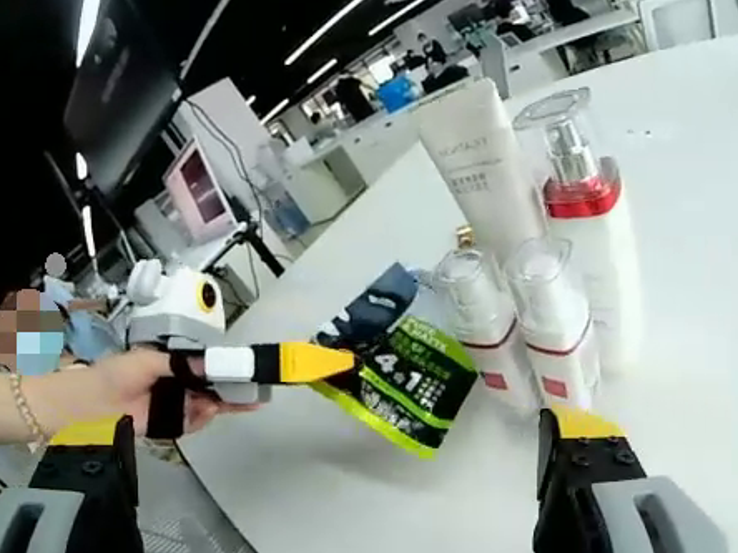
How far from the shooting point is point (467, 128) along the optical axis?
158 mm

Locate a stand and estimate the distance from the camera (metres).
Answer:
[206,188], 0.763 metres

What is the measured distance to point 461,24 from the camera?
3955 millimetres

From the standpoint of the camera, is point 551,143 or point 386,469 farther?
point 386,469

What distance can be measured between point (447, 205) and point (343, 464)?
42.9 cm

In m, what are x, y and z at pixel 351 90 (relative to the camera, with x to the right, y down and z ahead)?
(-0.176, -2.313, 3.953)

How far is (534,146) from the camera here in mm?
141

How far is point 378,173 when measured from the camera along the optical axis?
3.026 m

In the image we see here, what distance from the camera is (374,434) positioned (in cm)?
26.4

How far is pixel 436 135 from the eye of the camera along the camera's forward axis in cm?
17.5

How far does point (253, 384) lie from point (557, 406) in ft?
0.636

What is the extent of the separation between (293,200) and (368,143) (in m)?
1.398

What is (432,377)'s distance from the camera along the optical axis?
23.3cm

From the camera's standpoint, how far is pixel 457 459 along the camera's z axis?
205mm

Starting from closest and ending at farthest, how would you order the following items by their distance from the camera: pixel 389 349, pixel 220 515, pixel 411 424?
pixel 411 424
pixel 389 349
pixel 220 515

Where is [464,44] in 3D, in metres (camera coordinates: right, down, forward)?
(1.457, -3.291, 4.122)

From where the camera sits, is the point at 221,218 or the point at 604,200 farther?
the point at 221,218

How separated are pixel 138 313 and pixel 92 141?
0.932m
